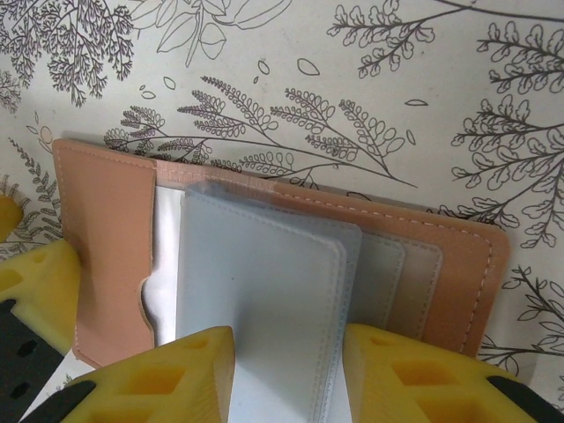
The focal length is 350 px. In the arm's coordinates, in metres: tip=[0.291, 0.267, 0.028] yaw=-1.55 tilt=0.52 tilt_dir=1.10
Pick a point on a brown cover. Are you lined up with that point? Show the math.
Brown cover: at (108, 216)
Spot straight below the gripper: (288, 342)
Offset right in the image ~ -0.077 m
Offset up in the image ~ 0.028 m
Image right, in the arm's axes = (cos(yaw), sin(yaw)) = (cos(-1.55), sin(-1.55)) = (0.021, -1.000)
Image up, in the arm's axes = (-sin(yaw), cos(yaw)) = (1.000, 0.021)
Move = offset right * image right + offset up * image up = -0.077 * (0.021, -1.000) + 0.028 * (1.000, 0.021) = (0.026, 0.078) m
New position = tip + move = (0.291, 0.267) + (0.026, 0.078) = (0.317, 0.345) m
Length of the move = sqrt(0.026**2 + 0.078**2) = 0.082 m
Lined up (within 0.02 m)? 0.082 >= 0.02, so no
